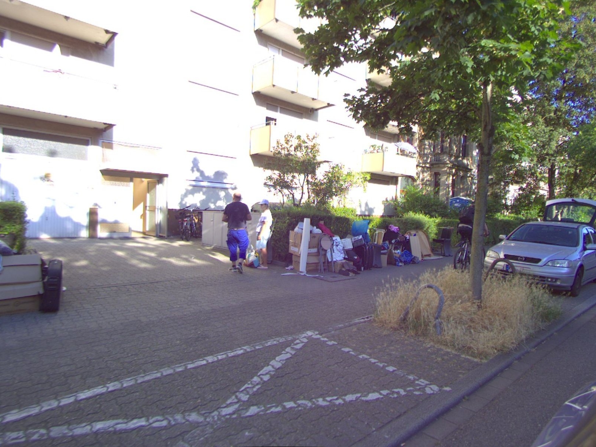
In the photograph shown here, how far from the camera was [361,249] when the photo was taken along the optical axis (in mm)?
9347

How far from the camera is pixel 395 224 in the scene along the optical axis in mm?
11788

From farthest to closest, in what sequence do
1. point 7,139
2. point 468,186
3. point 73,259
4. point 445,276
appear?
point 468,186
point 7,139
point 73,259
point 445,276

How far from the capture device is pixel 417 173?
2669 centimetres

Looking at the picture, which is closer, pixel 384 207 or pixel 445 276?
pixel 445 276

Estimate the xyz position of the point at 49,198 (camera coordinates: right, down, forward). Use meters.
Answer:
(-7.98, -0.76, 11.51)

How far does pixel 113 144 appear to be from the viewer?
1273 centimetres

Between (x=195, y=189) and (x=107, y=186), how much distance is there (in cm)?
338

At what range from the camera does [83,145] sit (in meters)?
12.1

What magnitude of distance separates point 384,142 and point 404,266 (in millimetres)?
12911

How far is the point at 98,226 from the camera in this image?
12.6 metres

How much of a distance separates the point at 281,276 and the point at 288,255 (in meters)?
1.47

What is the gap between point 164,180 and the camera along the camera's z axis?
13.8m

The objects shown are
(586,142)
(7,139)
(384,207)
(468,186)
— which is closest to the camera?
(7,139)

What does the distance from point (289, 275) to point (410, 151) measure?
20.5 meters

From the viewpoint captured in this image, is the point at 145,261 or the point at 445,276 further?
the point at 145,261

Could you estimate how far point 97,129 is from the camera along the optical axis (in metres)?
12.2

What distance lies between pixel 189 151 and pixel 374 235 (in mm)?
8287

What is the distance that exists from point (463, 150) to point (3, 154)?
31.0 metres

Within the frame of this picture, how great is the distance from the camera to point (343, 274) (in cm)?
819

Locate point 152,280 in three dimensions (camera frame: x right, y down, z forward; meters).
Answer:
(-2.60, 0.97, 6.49)

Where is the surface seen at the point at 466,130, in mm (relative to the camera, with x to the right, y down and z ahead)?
(14056, -7534, 31601)

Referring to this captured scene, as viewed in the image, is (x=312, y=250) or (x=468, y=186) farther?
(x=468, y=186)
